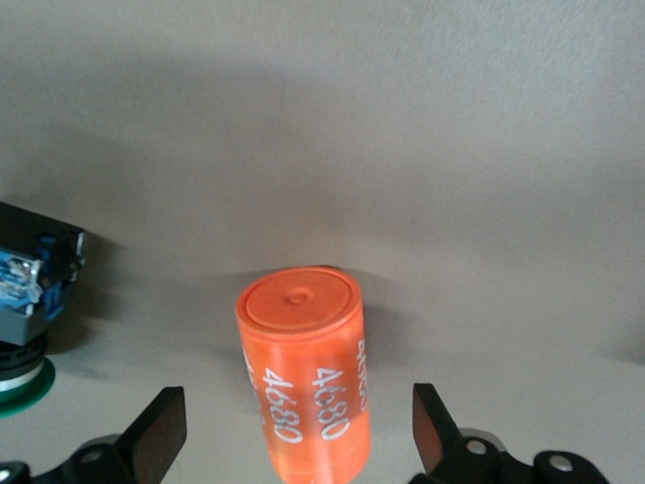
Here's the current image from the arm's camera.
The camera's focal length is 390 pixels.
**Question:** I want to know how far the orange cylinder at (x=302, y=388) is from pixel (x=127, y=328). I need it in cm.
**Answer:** 9.2 cm

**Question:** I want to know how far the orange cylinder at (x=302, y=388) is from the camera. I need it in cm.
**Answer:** 13.6 cm

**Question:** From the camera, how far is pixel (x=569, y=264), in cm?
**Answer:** 16.3 cm

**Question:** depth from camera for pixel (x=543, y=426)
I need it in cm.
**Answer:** 20.6 cm

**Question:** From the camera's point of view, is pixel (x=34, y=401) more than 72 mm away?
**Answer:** yes

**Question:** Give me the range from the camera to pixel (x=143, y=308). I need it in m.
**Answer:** 0.171 m

